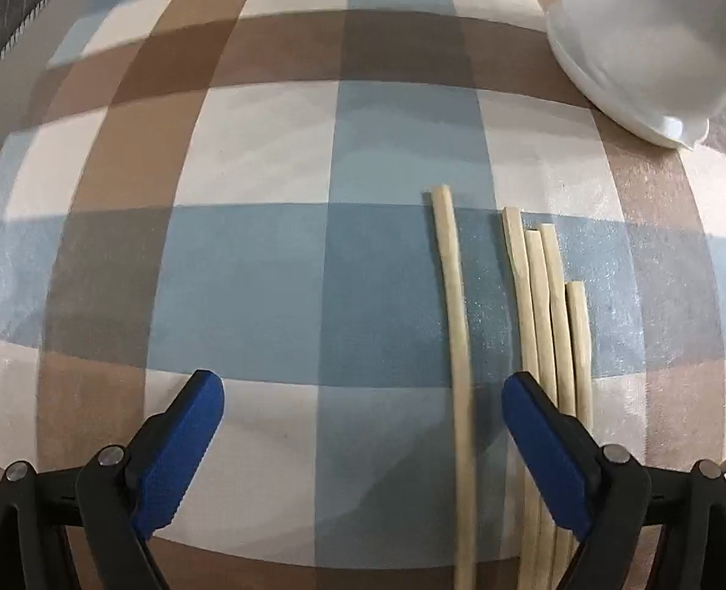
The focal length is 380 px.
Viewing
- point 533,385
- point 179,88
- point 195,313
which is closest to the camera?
point 533,385

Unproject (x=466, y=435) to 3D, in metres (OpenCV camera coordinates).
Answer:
(0.033, 0.045, 0.110)

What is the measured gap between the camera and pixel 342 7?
162 mm

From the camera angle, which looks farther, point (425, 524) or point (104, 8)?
point (104, 8)

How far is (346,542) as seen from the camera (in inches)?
4.04

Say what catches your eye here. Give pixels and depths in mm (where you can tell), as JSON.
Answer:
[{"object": "checked tablecloth", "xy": [252, 277], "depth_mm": 124}, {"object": "holder", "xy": [660, 19]}]

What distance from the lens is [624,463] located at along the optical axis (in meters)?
0.064

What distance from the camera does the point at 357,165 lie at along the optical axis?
0.441 ft

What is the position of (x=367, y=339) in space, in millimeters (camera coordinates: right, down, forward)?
(1, 14, 119)

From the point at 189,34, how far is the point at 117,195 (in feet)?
0.357

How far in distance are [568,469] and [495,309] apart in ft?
0.205

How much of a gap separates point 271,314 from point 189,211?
0.053 metres

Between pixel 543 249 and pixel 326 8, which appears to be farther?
pixel 326 8

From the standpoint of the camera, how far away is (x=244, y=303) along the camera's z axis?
0.399 feet

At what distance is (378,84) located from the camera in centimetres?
14.5

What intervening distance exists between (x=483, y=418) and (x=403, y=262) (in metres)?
0.058

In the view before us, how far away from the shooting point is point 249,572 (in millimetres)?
99

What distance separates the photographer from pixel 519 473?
0.107 m
